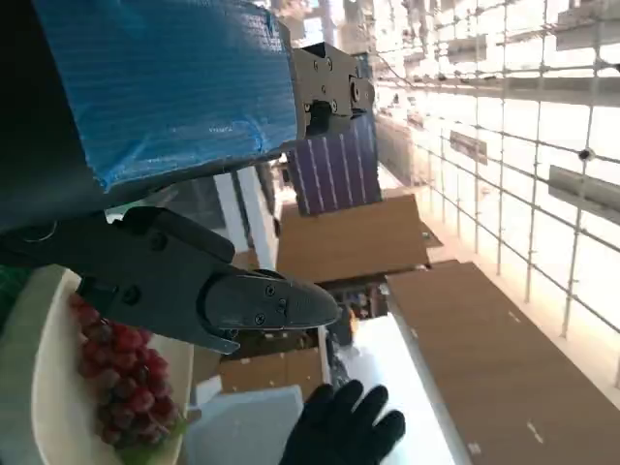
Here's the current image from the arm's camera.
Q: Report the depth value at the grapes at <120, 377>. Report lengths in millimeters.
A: approximately 357mm
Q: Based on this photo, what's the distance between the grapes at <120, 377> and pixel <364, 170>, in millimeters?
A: approximately 1296mm
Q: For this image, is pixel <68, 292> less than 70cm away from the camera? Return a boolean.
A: true
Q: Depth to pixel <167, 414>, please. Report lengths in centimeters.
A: approximately 39.2cm
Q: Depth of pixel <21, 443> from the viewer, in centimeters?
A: approximately 23.2cm
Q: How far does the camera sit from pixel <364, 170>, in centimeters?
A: approximately 152.4cm
